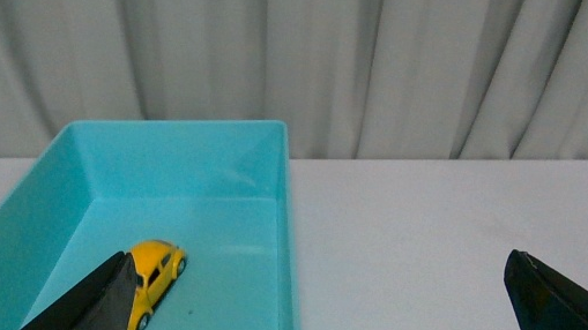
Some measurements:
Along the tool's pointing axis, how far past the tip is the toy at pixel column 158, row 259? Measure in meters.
approximately 0.215 m
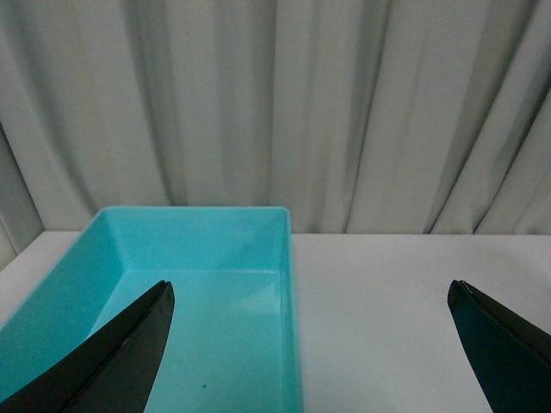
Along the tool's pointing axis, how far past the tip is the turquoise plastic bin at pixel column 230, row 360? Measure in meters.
approximately 0.161 m
